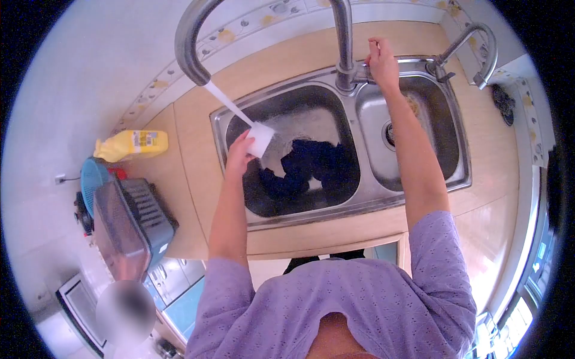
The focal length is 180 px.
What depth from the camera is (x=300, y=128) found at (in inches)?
23.00

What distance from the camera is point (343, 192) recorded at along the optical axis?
1.912 ft

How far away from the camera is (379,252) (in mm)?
936

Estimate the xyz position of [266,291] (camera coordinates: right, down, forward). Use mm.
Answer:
(-23, 164, 266)

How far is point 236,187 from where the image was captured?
1.390 ft

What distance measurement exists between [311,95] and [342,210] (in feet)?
1.270

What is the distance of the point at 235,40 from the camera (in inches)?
13.07

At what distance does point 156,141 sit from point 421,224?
709 mm

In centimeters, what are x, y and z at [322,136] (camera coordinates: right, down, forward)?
(13.5, -17.8, 57.1)

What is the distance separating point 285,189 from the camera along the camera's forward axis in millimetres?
639

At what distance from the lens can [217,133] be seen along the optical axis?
49.9 cm

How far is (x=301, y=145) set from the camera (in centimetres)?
59.2

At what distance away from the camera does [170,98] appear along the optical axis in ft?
1.609

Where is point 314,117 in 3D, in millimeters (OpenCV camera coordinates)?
(111, -242, 563)

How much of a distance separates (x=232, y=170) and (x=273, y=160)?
0.227 metres
